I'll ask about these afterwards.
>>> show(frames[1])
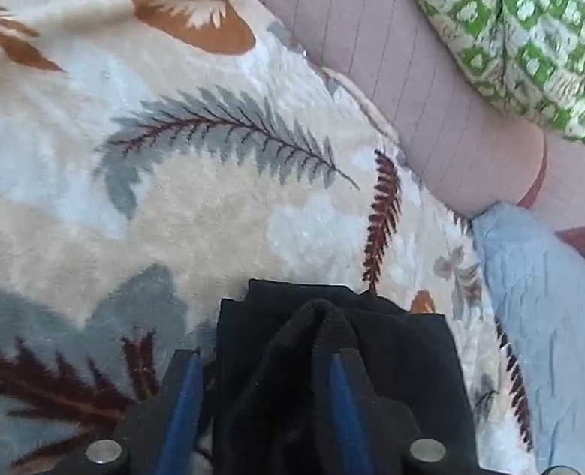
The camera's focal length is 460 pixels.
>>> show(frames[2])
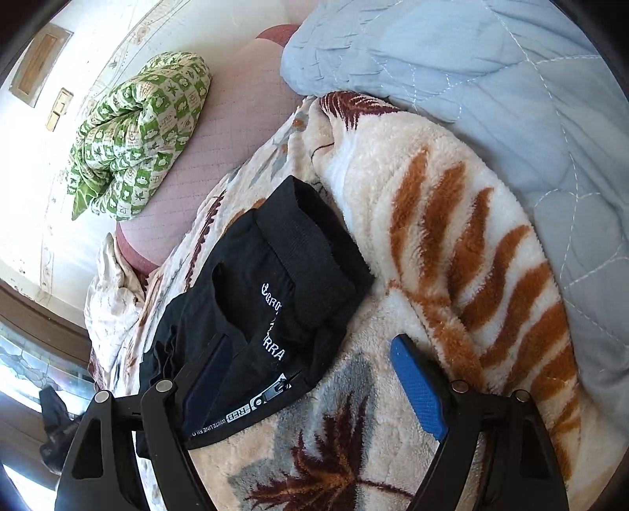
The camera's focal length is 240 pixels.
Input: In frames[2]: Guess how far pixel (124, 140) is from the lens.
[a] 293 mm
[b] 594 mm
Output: a
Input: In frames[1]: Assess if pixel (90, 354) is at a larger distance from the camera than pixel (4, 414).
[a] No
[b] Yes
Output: b
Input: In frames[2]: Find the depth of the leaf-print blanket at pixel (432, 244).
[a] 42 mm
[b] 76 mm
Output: b
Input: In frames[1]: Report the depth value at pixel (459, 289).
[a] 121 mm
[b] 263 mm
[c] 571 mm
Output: c
